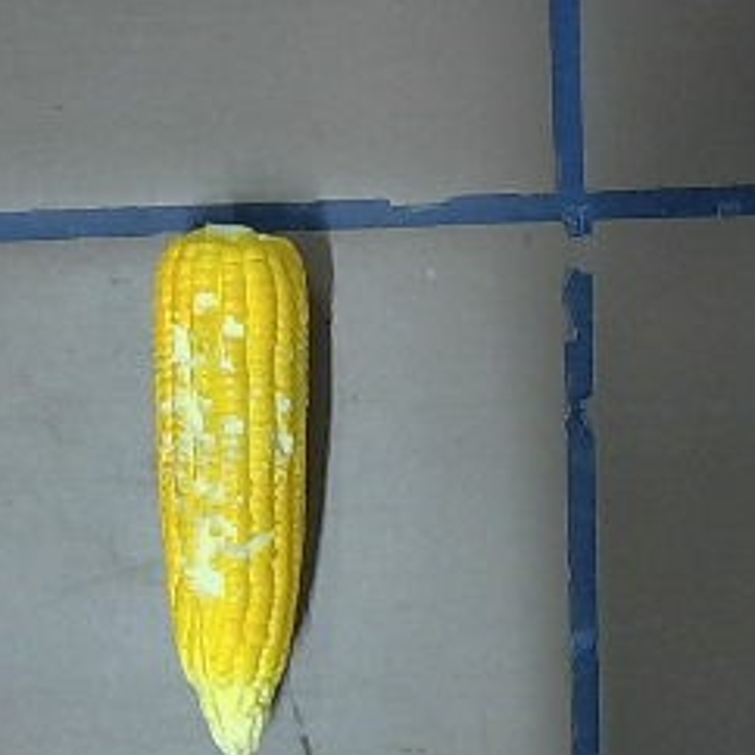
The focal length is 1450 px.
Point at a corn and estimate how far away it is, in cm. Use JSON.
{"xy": [232, 282], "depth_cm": 45.1}
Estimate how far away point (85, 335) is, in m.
0.501
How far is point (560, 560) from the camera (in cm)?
51.5
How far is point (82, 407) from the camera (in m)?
0.506
